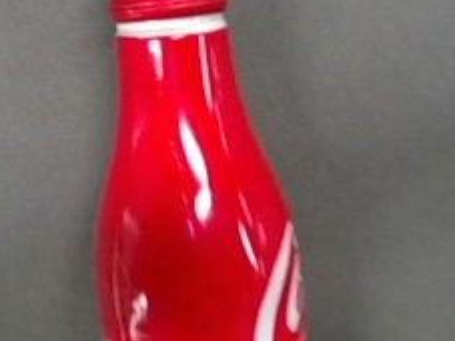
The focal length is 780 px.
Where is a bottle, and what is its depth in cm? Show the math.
Location: (197, 245)
Edge pixels: (96, 280), (300, 264)
Size in the image = sqrt((300 - 96)^2 + (280 - 264)^2) = 205 px
Real size ≈ 4.7 cm
Distance from the camera = focal length * real size / size in the image = 780 * 4.7 / 205 = 17.9 cm
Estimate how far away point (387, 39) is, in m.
0.209
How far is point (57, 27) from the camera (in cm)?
20.7
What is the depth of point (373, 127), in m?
0.213
